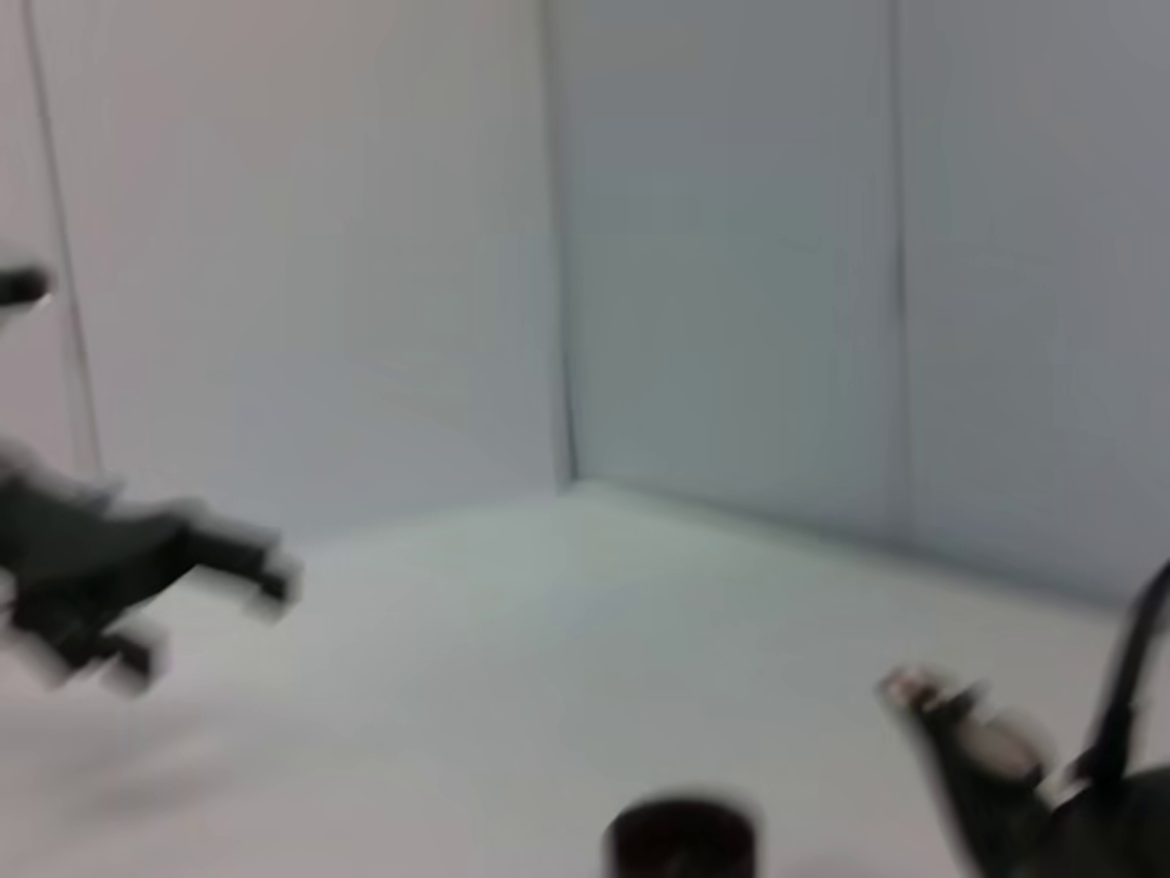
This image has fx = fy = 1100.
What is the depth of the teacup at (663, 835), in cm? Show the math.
Real size ≈ 4.9 cm
Edge pixels: (606, 835), (757, 835)
Apparent size = 757 − 606 = 151 px
Distance from the camera = focal length × real size ÷ apparent size = 1100 × 4.9 ÷ 151 = 35.7 cm
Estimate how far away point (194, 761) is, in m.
0.527
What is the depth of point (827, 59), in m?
0.722
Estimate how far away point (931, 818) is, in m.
0.423
